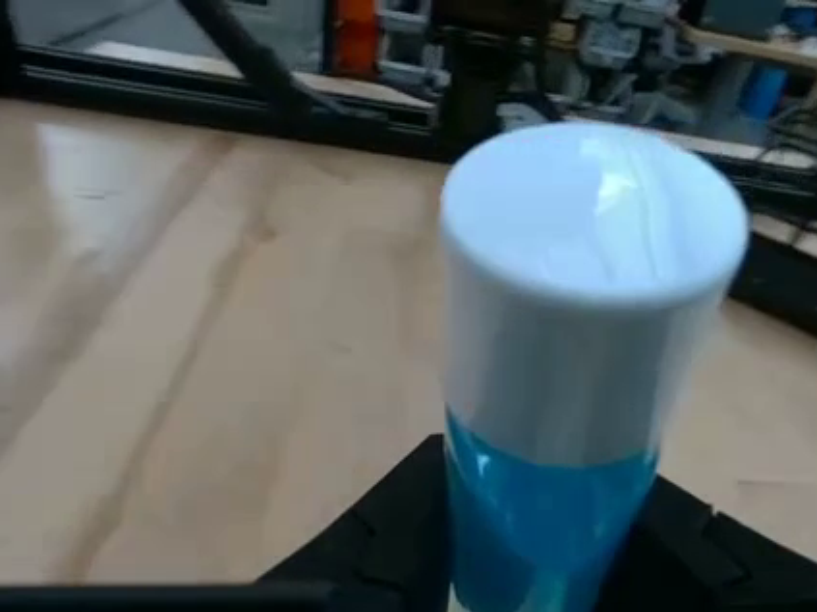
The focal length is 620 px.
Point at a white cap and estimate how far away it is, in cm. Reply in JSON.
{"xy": [595, 222], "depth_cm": 5.1}
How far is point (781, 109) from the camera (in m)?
3.294
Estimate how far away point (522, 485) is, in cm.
6.2
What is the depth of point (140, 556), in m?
0.195
